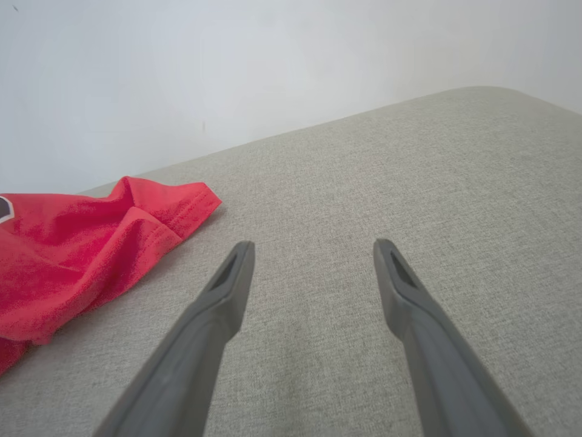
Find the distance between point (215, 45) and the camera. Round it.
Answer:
51 cm
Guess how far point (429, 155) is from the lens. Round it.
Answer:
26 cm
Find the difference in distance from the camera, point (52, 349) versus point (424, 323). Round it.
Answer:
13 cm
